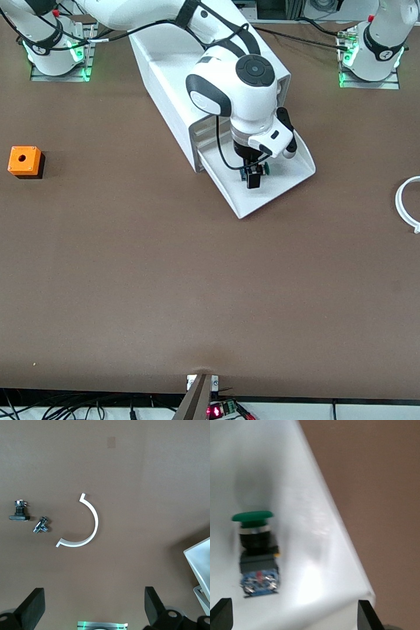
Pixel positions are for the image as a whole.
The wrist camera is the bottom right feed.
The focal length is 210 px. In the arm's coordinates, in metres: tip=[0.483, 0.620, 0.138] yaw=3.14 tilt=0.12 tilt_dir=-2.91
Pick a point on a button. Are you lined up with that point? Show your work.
Button: at (256, 554)
Going straight down, the gripper lands at: (292, 571)
Error right in the image ≈ -0.035 m
Error up in the image ≈ 0.031 m
Image right, in the arm's axes = (cos(yaw), sin(yaw)) = (cos(3.14), sin(3.14)) = (-1.000, 0.002)
Image up, in the arm's axes = (-sin(yaw), cos(yaw)) = (-0.002, -1.000)
Move = error right * image right + error up * image up = -0.035 * (-1.000, 0.002) + 0.031 * (-0.002, -1.000) = (0.035, -0.031) m
Goal = tip + move = (0.483, 0.620) + (0.035, -0.031) = (0.518, 0.589) m
Length of the move = sqrt(0.035^2 + (-0.031)^2) = 0.047 m
Lined up (within 0.02 m)? 0.047 >= 0.02, so no
